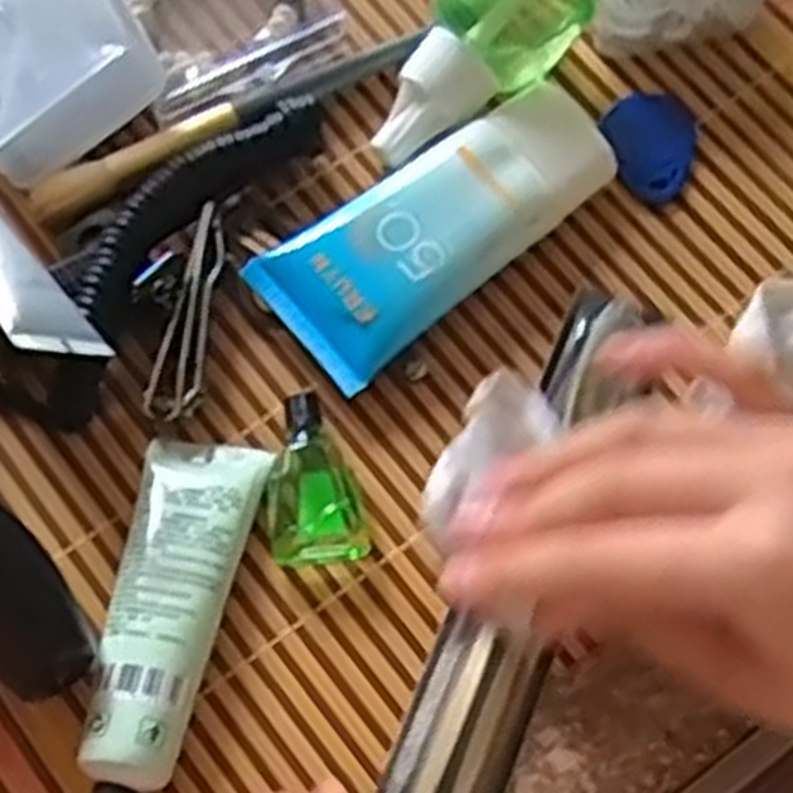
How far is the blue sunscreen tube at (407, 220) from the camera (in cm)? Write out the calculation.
Opposite edges: (293, 337), (574, 101)
Actual size ≈ 11.3 cm
Apparent size = √((574 − 293)² + (337 − 101)²) = 367 px
Focal length ≈ 1150 px
Depth = focal length × actual size / apparent size = 1150 × 11.3 / 367 = 35.4 cm
